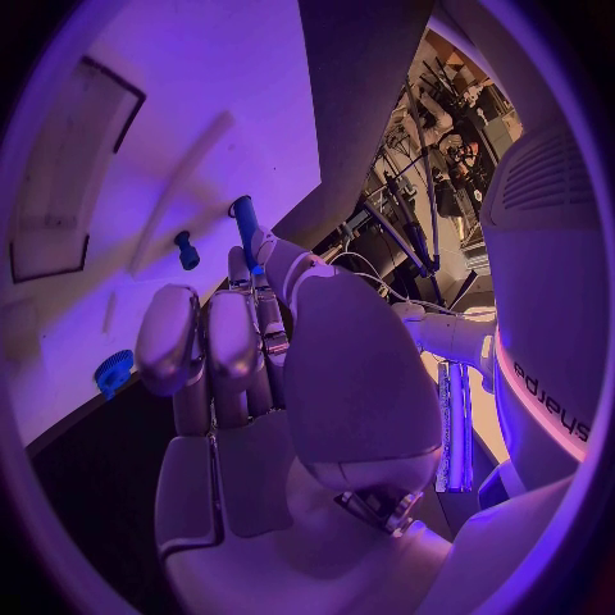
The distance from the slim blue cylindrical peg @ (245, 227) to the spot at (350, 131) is 5.8 inches.
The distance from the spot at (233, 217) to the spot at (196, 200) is 1.9 inches.
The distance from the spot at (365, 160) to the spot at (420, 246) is 18.3 inches.
